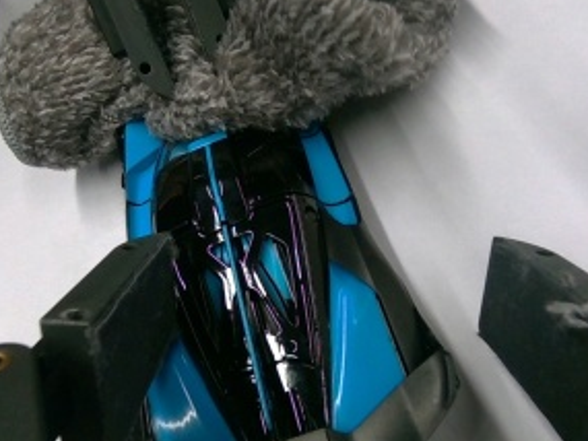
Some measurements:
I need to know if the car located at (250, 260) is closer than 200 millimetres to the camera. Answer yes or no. yes
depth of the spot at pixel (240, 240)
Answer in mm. 108 millimetres or so.
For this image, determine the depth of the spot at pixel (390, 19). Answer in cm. About 12.0 centimetres from the camera.
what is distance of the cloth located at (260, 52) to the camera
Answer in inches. Roughly 4.8 inches.
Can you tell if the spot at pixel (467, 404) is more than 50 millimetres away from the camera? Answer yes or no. yes
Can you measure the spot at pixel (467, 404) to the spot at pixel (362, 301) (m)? roughly 0.039 metres
